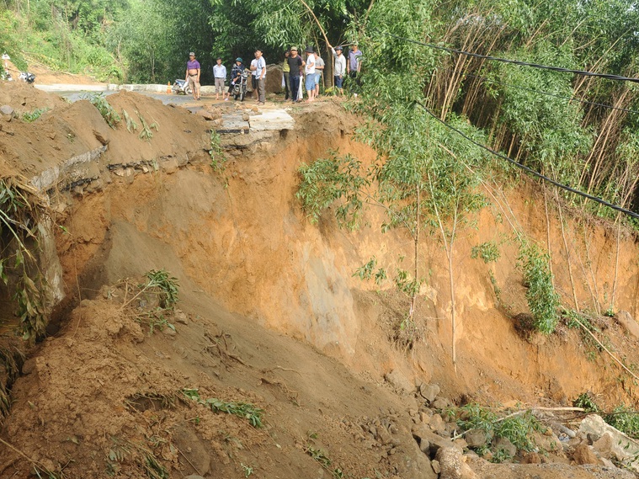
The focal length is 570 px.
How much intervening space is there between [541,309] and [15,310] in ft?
30.8

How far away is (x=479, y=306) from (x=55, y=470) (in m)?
9.58

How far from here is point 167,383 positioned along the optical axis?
4837 millimetres

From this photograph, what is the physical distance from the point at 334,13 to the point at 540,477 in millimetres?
10716

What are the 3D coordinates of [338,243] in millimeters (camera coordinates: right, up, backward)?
(324, -73, -9925)

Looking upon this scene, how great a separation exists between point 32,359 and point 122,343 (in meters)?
0.79

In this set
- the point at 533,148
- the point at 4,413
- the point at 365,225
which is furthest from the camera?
the point at 533,148

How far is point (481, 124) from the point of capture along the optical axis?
14115mm

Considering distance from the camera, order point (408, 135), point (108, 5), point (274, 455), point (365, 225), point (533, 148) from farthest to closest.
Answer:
point (108, 5) → point (533, 148) → point (365, 225) → point (408, 135) → point (274, 455)

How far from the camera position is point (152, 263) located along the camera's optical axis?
261 inches

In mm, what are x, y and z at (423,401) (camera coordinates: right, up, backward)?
(1622, -2530, -8896)

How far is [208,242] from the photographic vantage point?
7780 mm

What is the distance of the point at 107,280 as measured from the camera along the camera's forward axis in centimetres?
584

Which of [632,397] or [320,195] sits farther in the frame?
[632,397]

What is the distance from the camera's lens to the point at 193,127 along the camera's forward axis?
811 cm

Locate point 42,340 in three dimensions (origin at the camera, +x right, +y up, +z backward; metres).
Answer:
(-2.28, -0.83, -4.76)

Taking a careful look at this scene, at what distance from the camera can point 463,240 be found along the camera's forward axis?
39.7ft

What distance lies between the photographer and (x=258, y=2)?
1281 centimetres

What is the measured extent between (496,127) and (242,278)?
837cm

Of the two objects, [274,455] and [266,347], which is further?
[266,347]

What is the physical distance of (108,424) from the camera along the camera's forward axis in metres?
4.03

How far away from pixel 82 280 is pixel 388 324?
18.1ft

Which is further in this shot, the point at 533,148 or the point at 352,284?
the point at 533,148
